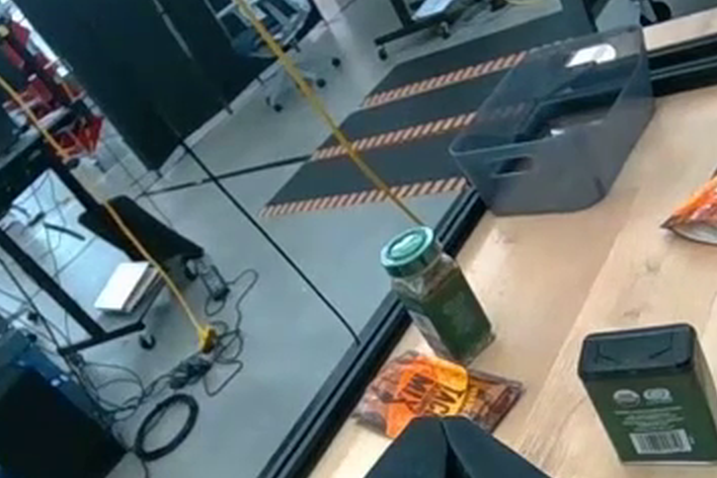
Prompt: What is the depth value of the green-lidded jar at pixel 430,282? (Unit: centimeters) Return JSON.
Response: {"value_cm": 48.6}

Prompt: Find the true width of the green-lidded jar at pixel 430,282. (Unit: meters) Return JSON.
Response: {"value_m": 0.049}

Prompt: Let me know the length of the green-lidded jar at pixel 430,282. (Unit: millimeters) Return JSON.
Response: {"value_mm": 115}

